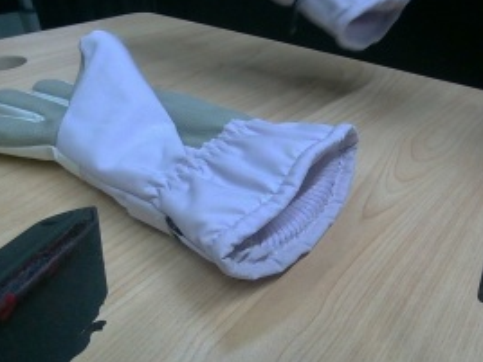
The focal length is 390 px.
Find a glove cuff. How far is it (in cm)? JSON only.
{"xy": [255, 197], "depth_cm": 16.3}
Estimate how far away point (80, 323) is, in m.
0.081
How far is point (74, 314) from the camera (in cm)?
7.9
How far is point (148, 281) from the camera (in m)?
0.168
